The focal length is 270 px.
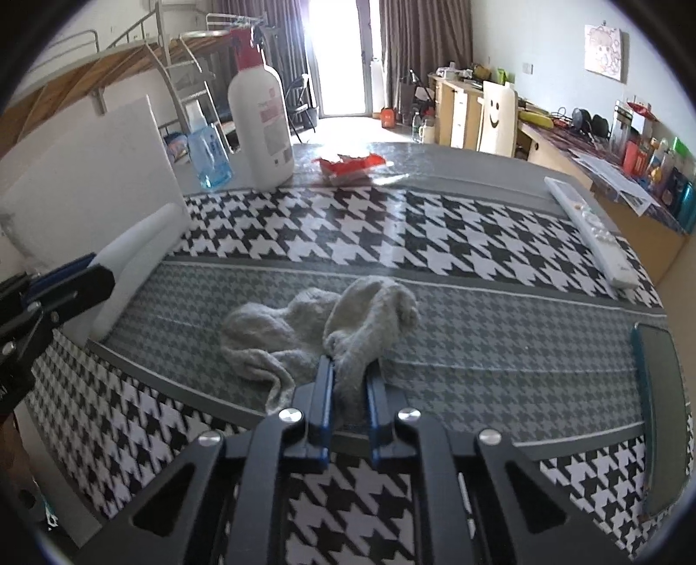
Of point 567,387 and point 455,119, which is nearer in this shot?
point 567,387

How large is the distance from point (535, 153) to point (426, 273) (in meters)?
0.749

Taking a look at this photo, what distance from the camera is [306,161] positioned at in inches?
12.96

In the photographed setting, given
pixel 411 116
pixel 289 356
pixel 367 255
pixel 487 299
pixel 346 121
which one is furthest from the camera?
pixel 346 121

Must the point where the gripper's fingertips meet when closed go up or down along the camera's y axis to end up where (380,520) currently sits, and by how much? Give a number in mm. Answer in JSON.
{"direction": "down", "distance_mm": 67}

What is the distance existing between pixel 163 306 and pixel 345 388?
0.174m

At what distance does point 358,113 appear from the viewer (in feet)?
10.250

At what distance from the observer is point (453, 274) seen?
0.181 m

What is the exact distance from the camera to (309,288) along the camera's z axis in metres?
0.179

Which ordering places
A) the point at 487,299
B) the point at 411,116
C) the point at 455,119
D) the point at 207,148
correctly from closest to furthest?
the point at 487,299 → the point at 207,148 → the point at 455,119 → the point at 411,116

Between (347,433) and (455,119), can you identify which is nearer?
(347,433)

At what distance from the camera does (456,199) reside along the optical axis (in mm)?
246

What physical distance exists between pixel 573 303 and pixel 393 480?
0.183 meters

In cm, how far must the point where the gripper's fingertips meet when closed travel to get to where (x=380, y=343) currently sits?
2.8

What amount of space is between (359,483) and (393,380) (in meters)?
0.058

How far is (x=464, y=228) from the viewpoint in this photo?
0.703 ft

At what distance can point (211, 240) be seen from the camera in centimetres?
23.1

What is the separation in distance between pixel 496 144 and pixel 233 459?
112.4 centimetres

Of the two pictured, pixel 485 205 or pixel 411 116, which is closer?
pixel 485 205

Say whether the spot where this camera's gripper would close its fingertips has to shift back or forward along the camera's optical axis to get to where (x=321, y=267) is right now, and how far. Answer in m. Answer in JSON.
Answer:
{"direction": "forward", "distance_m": 0.065}

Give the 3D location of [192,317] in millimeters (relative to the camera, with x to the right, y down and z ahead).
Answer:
(-116, 15, 174)

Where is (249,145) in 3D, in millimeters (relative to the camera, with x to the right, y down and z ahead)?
(-104, -159, 235)

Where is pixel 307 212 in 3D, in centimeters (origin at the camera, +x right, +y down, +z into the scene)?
(-3.9, -7.9, 24.3)

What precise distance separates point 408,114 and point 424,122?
19.86 inches

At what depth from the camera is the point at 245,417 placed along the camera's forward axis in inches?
4.99

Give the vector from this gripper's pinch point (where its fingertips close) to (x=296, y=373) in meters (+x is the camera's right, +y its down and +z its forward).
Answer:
(-0.028, 0.004, 0.006)

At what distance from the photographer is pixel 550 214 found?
0.230 metres
